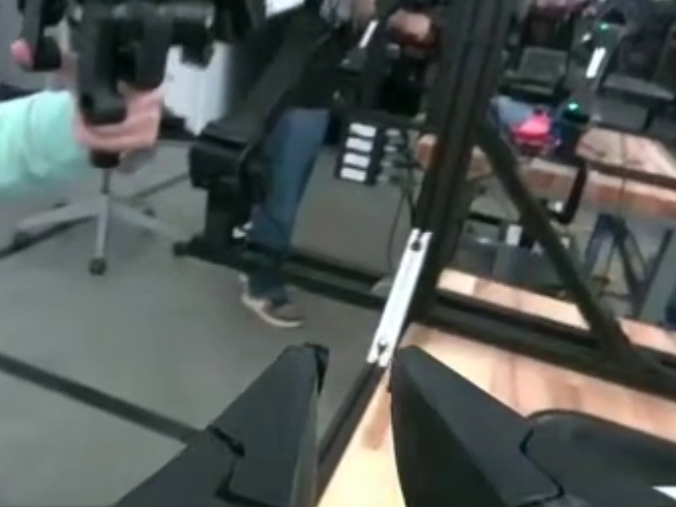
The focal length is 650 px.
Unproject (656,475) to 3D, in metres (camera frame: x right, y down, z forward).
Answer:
(0.256, 0.179, 0.530)

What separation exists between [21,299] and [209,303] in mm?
672

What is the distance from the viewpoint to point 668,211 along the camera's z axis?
5.210ft

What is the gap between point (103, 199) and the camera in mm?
2857

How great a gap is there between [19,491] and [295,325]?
1.157 metres

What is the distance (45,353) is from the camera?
198.4 cm

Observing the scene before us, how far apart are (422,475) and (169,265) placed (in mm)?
2740

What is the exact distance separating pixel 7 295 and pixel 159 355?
656 millimetres

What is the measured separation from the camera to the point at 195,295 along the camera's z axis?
2.523 meters

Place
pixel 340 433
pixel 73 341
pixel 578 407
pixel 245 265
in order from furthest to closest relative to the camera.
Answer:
pixel 73 341 > pixel 245 265 > pixel 578 407 > pixel 340 433

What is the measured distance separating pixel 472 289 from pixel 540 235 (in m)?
0.190

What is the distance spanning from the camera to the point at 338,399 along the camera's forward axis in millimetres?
592

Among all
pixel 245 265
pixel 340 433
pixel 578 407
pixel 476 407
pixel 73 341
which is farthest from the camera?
pixel 73 341

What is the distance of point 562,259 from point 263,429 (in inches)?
25.29

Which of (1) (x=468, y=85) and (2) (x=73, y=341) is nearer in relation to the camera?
(1) (x=468, y=85)

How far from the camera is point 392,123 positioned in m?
1.827

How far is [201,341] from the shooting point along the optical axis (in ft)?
7.280

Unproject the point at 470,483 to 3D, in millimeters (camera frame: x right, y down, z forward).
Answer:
(15, 26, 73)

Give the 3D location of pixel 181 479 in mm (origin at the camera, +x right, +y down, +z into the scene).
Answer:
(-15, 22, 62)

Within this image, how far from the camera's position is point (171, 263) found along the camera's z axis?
2.735 m

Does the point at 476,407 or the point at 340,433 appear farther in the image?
the point at 340,433

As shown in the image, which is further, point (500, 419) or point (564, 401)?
point (564, 401)

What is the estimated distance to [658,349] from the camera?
74.6 centimetres
